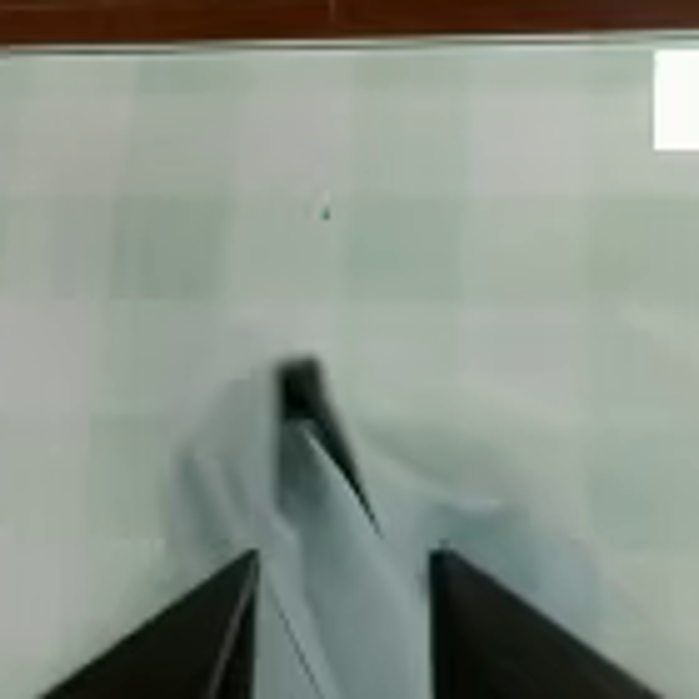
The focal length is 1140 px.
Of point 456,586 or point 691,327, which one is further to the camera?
point 691,327

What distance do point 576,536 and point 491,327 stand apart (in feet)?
0.23

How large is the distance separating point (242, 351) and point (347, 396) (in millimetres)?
37

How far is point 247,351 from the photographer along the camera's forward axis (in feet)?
1.17

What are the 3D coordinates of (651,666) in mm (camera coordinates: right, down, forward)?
(84, 88, 319)

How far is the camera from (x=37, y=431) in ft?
1.17

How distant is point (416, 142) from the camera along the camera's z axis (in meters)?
0.38

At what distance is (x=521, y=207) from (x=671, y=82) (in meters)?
0.07

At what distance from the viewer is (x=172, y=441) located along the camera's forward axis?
0.35 meters

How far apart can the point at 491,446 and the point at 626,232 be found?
80mm

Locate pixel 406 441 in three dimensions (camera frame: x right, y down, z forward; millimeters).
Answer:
(17, 28, 343)

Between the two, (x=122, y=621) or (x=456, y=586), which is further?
(x=122, y=621)

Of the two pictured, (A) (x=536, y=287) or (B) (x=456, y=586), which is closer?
(B) (x=456, y=586)

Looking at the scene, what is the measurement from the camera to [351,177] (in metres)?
0.37

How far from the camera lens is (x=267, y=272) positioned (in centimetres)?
36.6

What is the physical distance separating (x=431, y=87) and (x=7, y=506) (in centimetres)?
19.2

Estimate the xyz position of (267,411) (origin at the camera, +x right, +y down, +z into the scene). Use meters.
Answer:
(-0.026, 0.020, 0.357)

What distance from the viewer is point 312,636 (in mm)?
334

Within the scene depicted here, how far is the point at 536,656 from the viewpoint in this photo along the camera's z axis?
0.487 ft

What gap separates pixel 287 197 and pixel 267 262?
23mm

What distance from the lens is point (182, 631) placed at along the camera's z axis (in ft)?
0.51
